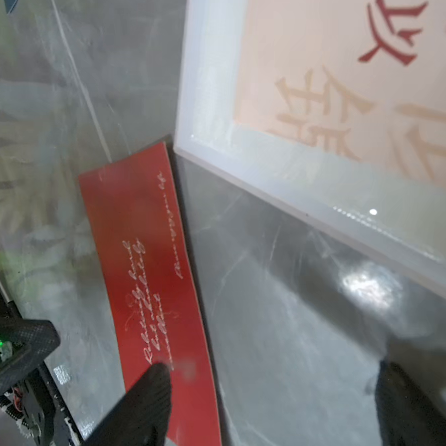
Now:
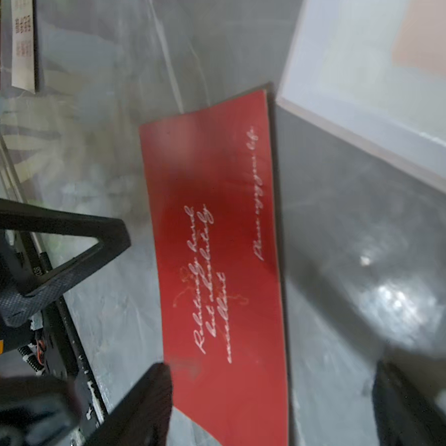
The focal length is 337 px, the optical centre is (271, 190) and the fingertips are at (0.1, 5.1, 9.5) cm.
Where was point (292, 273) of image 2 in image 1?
[204, 285]
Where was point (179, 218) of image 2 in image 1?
[120, 252]
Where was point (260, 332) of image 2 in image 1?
[190, 339]
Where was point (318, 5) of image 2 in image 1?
[189, 78]
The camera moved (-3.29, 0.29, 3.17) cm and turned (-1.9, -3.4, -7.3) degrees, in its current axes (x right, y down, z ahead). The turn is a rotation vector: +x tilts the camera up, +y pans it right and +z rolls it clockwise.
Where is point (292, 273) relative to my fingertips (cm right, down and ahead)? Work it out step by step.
In image 1: (204, 285)
Lens distortion: small
With the camera's turn undone = (204, 285) rotated by (1.9, 3.4, 7.3) degrees = (214, 264)
Shift in x = 214 − 292 = -78 px
Pixels from centre = 214 − 271 = -57 px
Depth = (focal length × move right − pixels from centre × move ahead) ÷ shift = (337 × (-3.29) − (-57) × 3.17) ÷ (-78) = (-1108.73 − (-180.69)) ÷ (-78) = -928.04 ÷ (-78) = 11.9 cm
Right of the camera ≈ 0.7 cm
Down from the camera ≈ 2.7 cm
Offset = (right, down, depth) − fingertips = (0.7, 2.7, 11.9) − (0.1, 5.1, 9.5) = (0.6, -2.4, 2.4) cm
Between the fingers? no
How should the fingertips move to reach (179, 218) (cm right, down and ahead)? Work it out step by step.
In image 1: (120, 252)
Lens distortion: small
With the camera's turn undone = (120, 252) rotated by (1.9, 3.4, 7.3) degrees = (138, 221)
Shift in x = 138 − 179 = -41 px
Pixels from centre = 138 − 271 = -133 px
Depth = (focal length × move right − pixels from centre × move ahead) ÷ shift = (337 × (-3.29) − (-133) × 3.17) ÷ (-41) = (-1108.73 − (-421.61)) ÷ (-41) = -687.12 ÷ (-41) = 16.8 cm
Right of the camera = (x − centre x) × depth ÷ focal length = (179 − 271) × 16.8 ÷ 337 = -4.6 cm
Down from the camera = (y − centre y) × depth ÷ focal length = (218 − 190) × 16.8 ÷ 337 = 1.4 cm
Offset = (right, down, depth) − fingertips = (-4.6, 1.4, 16.8) − (0.1, 5.1, 9.5) = (-4.7, -3.7, 7.3) cm
Between the fingers? no
